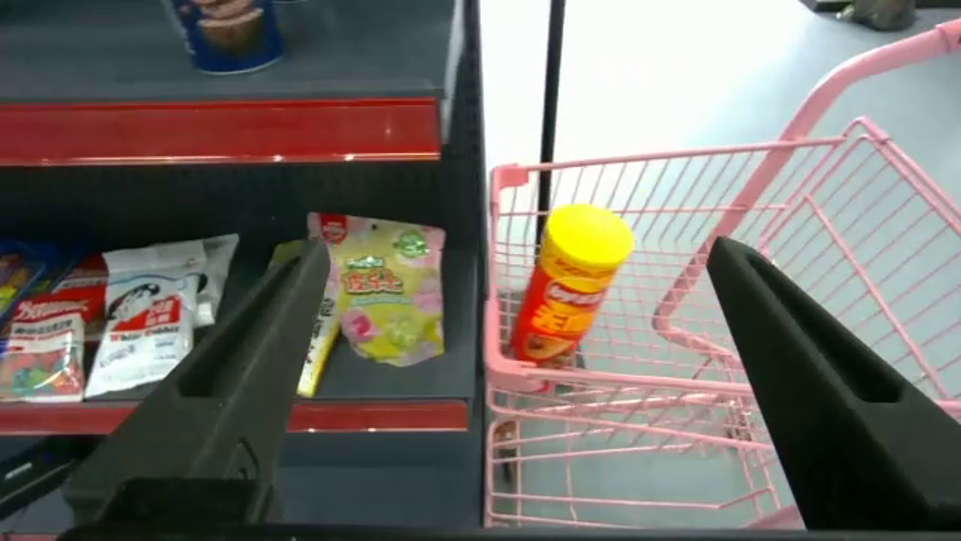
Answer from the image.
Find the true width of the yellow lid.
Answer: 70mm
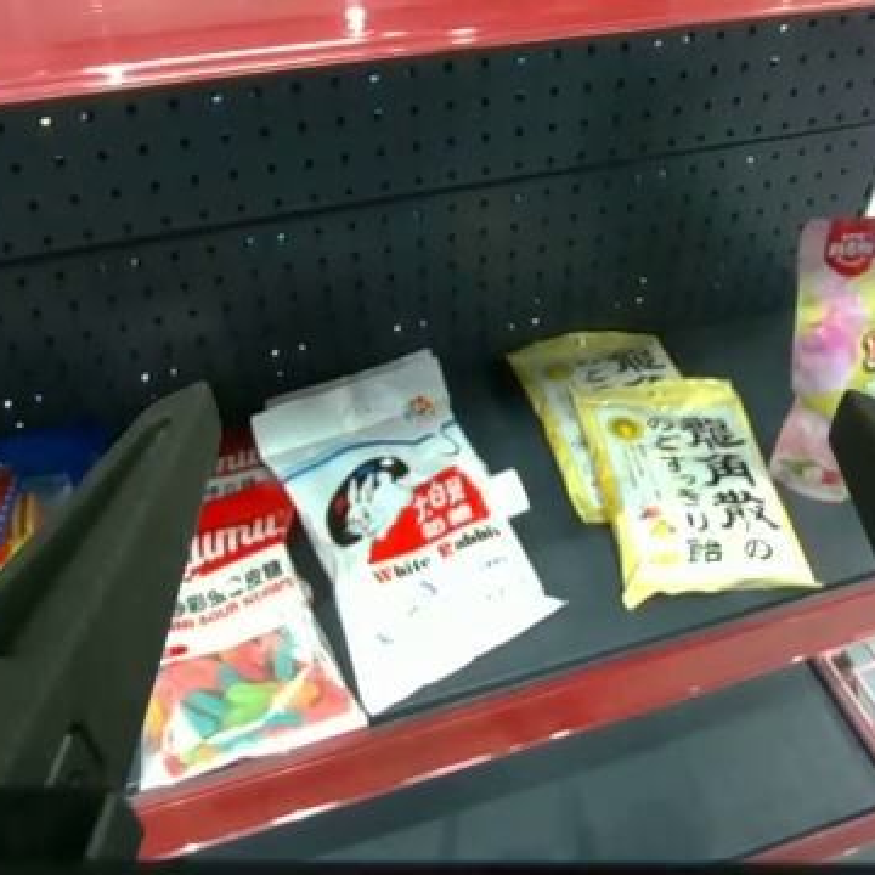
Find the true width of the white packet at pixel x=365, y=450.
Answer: 123mm
